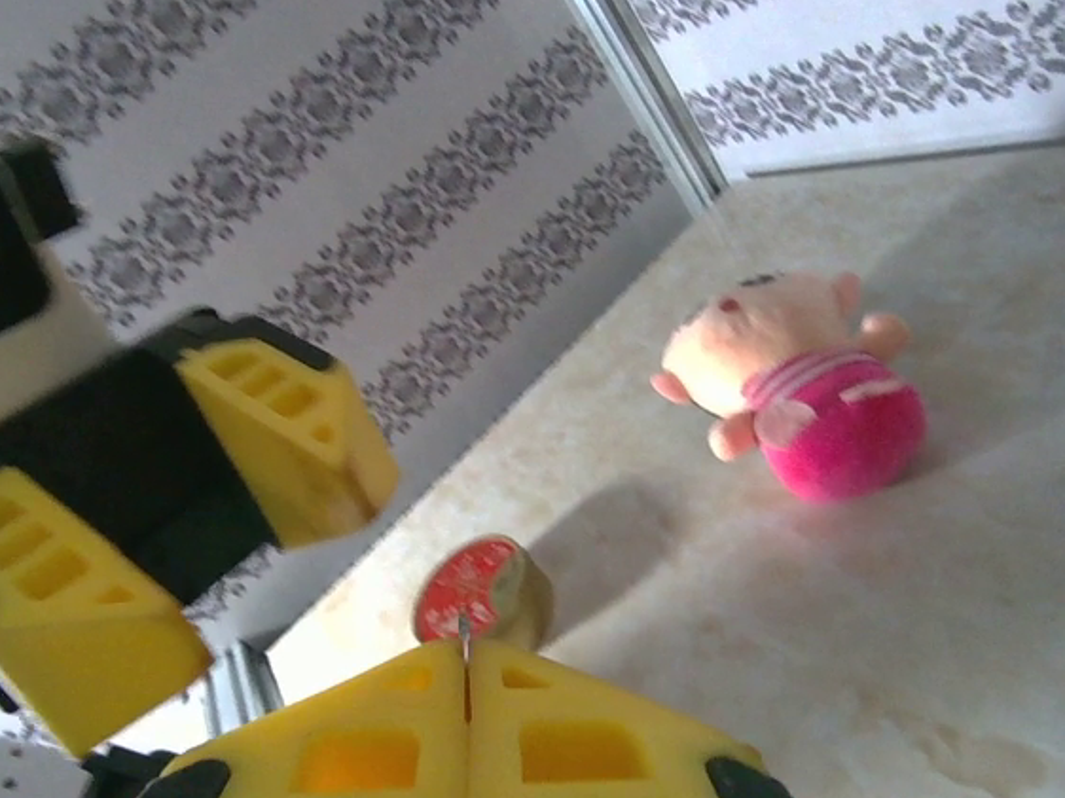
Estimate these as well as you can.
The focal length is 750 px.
Q: From this view, does the plush toy appear wider than 9 centimetres? Write 1 for yes and 0 for no.
A: 1
Q: which direction does the plush toy need to be dragged to reach the red lid, right or left?
A: left
Q: With respect to the image's vertical axis, is the plush toy displaced down or up from the red lid?
A: up
